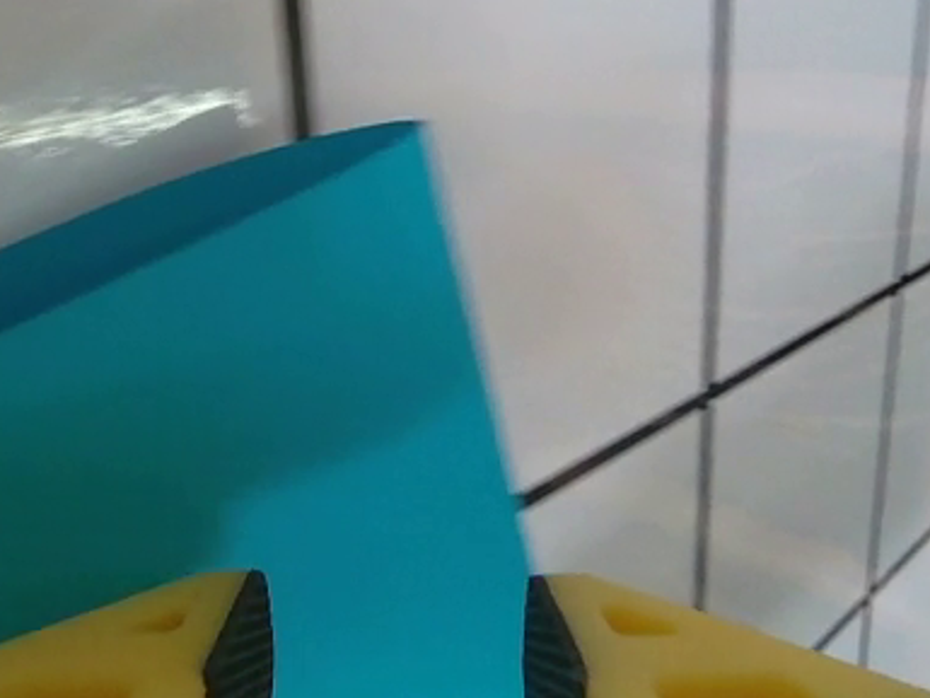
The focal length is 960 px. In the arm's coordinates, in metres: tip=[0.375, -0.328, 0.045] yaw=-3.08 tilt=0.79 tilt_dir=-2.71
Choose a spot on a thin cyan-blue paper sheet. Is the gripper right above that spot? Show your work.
Thin cyan-blue paper sheet: at (221, 373)
Where the gripper would land: (266, 539)
Offset right in the picture ~ -0.005 m
Offset up in the picture ~ 0.021 m
Picture right, in the arm's axes = (cos(yaw), sin(yaw)) = (cos(-3.08), sin(-3.08)) = (-0.998, -0.062)
Picture up, in the arm's axes = (-sin(yaw), cos(yaw)) = (0.062, -0.998)
Move = offset right * picture right + offset up * picture up = -0.005 * (-0.998, -0.062) + 0.021 * (0.062, -0.998) = (0.006, -0.021) m
Goal = tip + move = (0.375, -0.328) + (0.006, -0.021) = (0.381, -0.349) m
Length of the move = sqrt(0.006**2 + (-0.021)**2) = 0.022 m
Lined up (within 0.02 m)? 0.022 >= 0.02, so no
